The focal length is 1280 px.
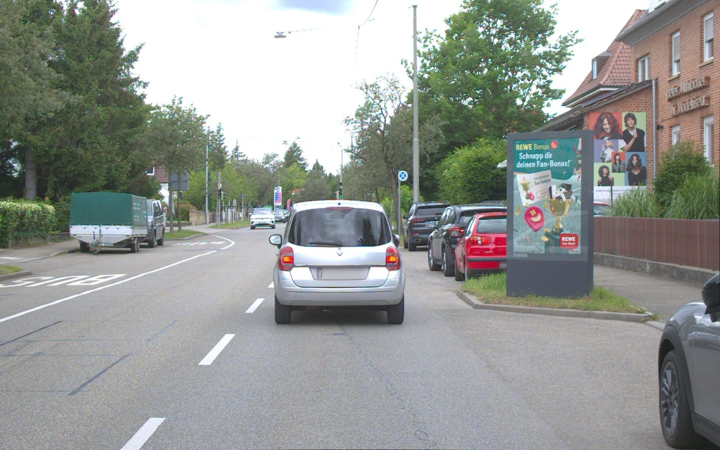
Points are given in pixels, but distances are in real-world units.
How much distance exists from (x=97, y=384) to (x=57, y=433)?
90.0 inches

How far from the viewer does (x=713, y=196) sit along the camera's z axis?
2606cm

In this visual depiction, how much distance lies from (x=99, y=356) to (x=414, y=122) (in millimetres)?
47869

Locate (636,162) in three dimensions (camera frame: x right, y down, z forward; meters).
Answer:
(9.68, -1.99, 44.68)

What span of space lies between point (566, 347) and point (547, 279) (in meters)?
5.40

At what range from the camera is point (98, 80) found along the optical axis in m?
63.2

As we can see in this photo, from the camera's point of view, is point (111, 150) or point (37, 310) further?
point (111, 150)

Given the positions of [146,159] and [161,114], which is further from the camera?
[146,159]

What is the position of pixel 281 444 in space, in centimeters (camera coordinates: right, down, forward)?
(-48, 140, 812)

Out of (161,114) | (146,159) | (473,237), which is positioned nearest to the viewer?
(473,237)

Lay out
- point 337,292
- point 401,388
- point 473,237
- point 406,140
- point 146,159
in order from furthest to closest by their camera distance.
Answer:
point 146,159 > point 406,140 > point 473,237 > point 337,292 > point 401,388

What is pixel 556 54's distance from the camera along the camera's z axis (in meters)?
66.4

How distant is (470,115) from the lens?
64612 millimetres

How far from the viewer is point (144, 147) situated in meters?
76.5

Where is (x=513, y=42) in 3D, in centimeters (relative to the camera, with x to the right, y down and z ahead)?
(805, -915, 6647)

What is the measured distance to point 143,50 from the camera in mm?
76020

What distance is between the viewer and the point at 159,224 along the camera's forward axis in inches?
2024

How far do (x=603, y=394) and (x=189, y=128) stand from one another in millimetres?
57066

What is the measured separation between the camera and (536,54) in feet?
211

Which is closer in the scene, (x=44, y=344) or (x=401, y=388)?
(x=401, y=388)

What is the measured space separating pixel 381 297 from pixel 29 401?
613cm

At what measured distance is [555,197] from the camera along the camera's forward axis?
19346mm

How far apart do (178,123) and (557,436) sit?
59916 mm
